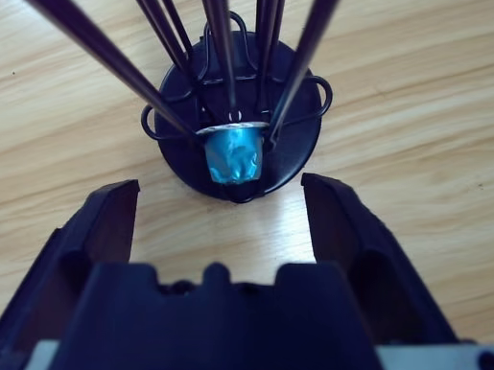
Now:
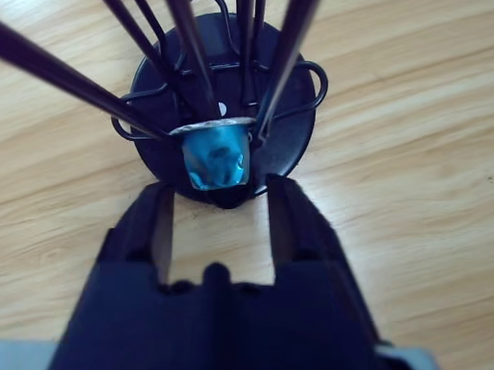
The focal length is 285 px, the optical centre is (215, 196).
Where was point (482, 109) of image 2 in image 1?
[474, 122]
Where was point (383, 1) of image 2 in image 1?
[384, 24]
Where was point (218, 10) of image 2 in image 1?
[237, 28]
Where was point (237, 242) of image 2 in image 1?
[246, 235]
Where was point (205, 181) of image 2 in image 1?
[223, 175]
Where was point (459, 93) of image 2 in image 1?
[453, 107]
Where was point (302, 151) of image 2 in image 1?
[308, 155]
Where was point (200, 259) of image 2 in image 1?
[210, 252]
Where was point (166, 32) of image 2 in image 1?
[193, 45]
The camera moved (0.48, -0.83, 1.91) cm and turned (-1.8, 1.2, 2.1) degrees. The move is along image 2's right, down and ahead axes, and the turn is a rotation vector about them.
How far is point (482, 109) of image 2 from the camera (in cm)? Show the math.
Same point in image 1: (474, 122)
Lens distortion: too large to triangulate
Depth by eye ≈ 16.2 cm
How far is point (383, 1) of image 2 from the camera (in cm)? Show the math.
Same point in image 1: (384, 24)
Lens distortion: small
Without the rotation = (384, 24) rotated by (1.8, -1.2, -2.1) degrees = (373, 8)
Parallax in x = 373 − 383 = -10 px
Pixels from centre = 373 − 215 = 158 px
Depth = (focal length × move right − pixels from centre × move ahead) / parallax = (285 × 0.48 − 158 × 1.91) / (-10) = (136.8 − 301.78) / (-10) = -164.98 / (-10) = 16.5 cm
